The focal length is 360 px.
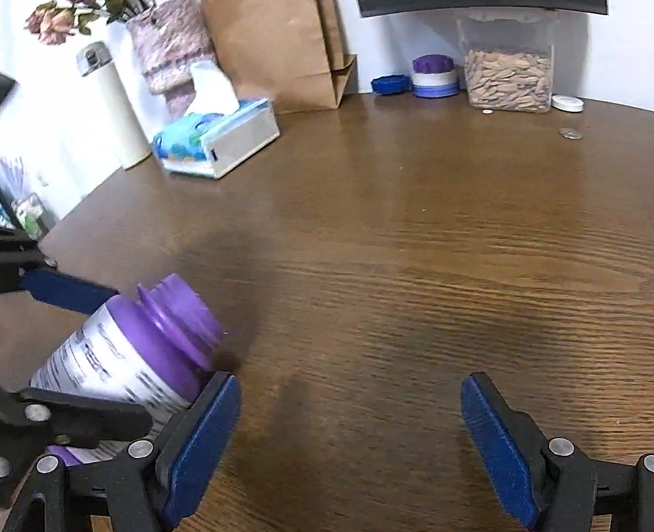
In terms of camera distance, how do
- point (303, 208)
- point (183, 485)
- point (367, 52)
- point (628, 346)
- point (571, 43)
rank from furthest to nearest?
point (367, 52), point (571, 43), point (303, 208), point (628, 346), point (183, 485)

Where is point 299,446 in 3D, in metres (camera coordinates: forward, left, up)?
(0.135, 0.013, -0.074)

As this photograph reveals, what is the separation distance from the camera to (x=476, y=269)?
18.1cm

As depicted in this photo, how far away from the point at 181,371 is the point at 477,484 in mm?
126

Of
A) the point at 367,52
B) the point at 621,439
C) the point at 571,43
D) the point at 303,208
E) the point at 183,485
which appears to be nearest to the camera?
the point at 183,485

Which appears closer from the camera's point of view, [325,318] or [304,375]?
[304,375]

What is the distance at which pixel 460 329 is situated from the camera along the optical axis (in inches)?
6.15

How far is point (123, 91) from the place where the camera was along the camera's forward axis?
1.550 feet

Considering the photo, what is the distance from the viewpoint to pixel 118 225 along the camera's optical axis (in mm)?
357

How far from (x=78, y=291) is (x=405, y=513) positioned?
184mm

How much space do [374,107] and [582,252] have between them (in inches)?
12.63

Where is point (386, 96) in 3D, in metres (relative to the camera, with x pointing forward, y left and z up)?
(0.439, -0.077, 0.230)

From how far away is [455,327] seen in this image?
0.158m

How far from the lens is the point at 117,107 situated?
47.2 centimetres

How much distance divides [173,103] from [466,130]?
0.455m

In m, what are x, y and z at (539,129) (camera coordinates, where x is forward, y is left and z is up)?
(0.287, -0.205, 0.137)

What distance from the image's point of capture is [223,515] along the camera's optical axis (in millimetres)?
117

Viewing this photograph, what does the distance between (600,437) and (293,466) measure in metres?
0.126

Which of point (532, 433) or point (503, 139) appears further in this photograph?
point (503, 139)

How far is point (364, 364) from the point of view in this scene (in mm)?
157

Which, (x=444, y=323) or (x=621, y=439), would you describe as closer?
(x=621, y=439)

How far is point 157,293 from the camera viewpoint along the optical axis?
0.147 metres

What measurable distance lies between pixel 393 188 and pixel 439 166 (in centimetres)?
4.7
